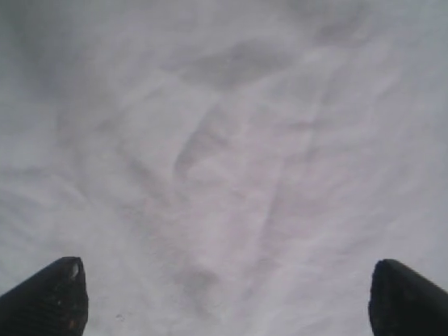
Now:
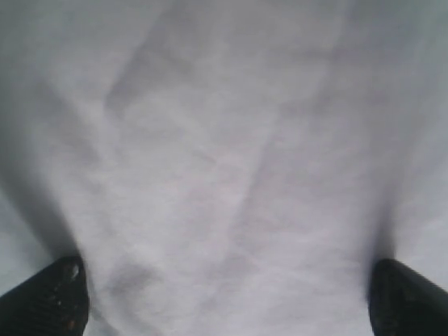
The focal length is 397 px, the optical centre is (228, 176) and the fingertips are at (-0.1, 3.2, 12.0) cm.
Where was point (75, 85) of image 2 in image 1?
[153, 158]
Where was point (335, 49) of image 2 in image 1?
[316, 120]
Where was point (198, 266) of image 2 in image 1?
[239, 267]
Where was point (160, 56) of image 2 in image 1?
[207, 136]
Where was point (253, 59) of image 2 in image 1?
[265, 131]
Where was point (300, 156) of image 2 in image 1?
[301, 189]
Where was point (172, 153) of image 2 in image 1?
[218, 194]
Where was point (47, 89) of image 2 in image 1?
[136, 163]
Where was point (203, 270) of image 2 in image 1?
[243, 270]
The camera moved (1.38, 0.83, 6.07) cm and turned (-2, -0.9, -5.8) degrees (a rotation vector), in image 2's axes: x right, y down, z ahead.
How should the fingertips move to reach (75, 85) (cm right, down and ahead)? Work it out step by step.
Match in image 1: (153, 158)
Lens distortion: small
Without the rotation = (153, 158) rotated by (2, 0.9, 5.8) degrees = (162, 137)
Parallax in x = 162 - 75 = 87 px
Pixels from centre = 162 - 228 = -66 px
Depth = (focal length · move right - pixels from centre · move ahead) / parallax = (397 · 1.38 - (-66) · 6.07) / 87 = (547.86 - (-400.62)) / 87 = 948.48 / 87 = 10.9 cm
Right of the camera = (x - centre x) · depth / focal length = (75 - 228) · 10.9 / 397 = -4.2 cm
Down from the camera = (y - centre y) · depth / focal length = (85 - 176) · 10.9 / 397 = -2.5 cm
From the fingertips = (right, down, depth) - fingertips = (-4.2, -2.5, 10.9) - (-0.1, 3.2, 12.0) = (-4.1, -5.7, -1.1) cm
If I closed now, would that point be between the fingertips? no
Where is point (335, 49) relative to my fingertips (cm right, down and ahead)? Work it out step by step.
Match in image 1: (316, 120)
Lens distortion: small
Without the rotation = (316, 120) rotated by (2, 0.9, 5.8) degrees = (329, 115)
Parallax in y = 115 - 49 = 66 px
Pixels from centre = 115 - 176 = -61 px
Depth = (focal length · move down - pixels from centre · move ahead) / parallax = (397 · 0.83 - (-61) · 6.07) / 66 = (329.51 - (-370.27)) / 66 = 699.78 / 66 = 10.6 cm
Right of the camera = (x - centre x) · depth / focal length = (335 - 228) · 10.6 / 397 = 2.9 cm
Down from the camera = (y - centre y) · depth / focal length = (49 - 176) · 10.6 / 397 = -3.4 cm
From the fingertips = (right, down, depth) - fingertips = (2.9, -3.4, 10.6) - (-0.1, 3.2, 12.0) = (3.0, -6.6, -1.4) cm
If I closed now, would that point be between the fingertips? no
